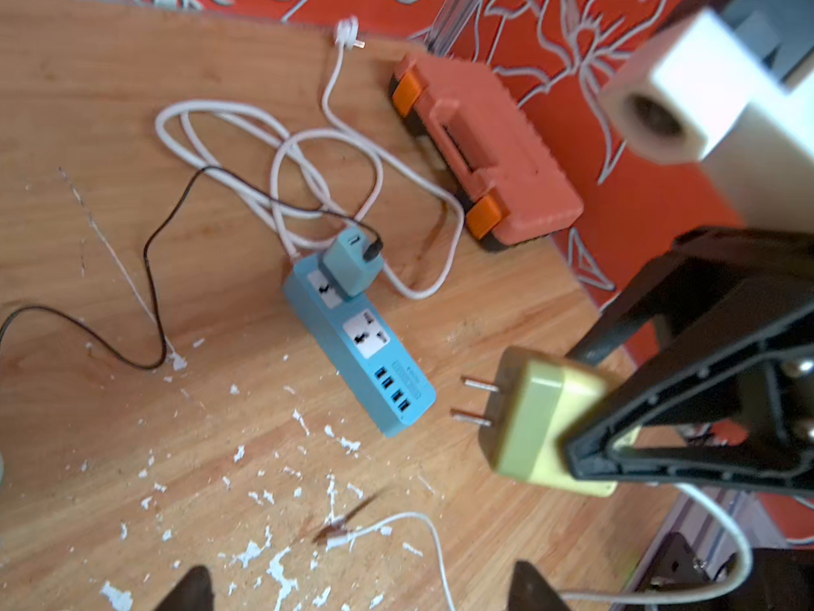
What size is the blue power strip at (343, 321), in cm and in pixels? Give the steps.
Real size ≈ 15.7 cm
Edges: (299, 260), (415, 420)
Apparent size = sqrt((415 - 299)^2 + (420 - 260)^2) = 198 px
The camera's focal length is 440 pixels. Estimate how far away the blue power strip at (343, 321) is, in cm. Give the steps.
Distance from the camera = focal length * real size / apparent size = 440 * 15.7 / 198 = 34.9 cm
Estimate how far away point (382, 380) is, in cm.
35.8
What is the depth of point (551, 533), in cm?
40.7
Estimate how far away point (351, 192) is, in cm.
48.3
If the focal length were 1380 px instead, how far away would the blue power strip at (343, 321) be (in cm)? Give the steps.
Distance from the camera = focal length * real size / apparent size = 1380 * 15.7 / 198 = 109.4 cm
